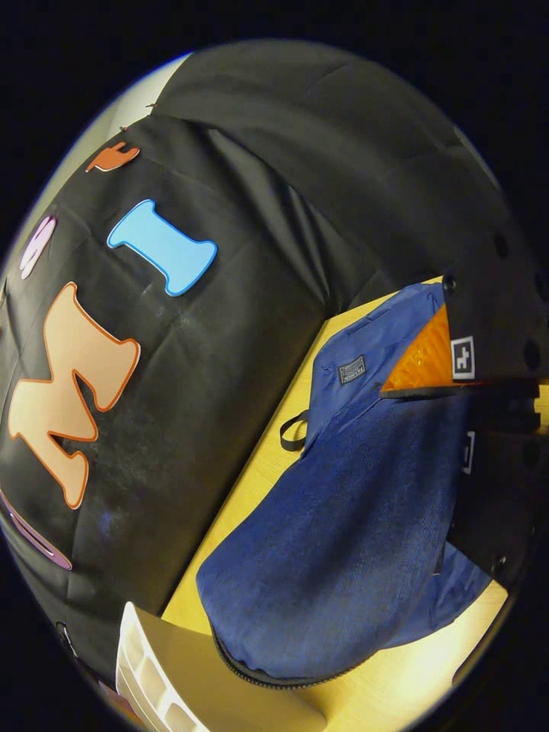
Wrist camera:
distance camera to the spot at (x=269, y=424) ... 57.2 cm
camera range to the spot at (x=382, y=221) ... 69.4 cm
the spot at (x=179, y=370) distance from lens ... 46.7 cm
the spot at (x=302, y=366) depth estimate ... 62.9 cm
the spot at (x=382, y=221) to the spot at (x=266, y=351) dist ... 69.1 cm
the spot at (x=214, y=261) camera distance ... 53.6 cm
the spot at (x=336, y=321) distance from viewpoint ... 65.5 cm
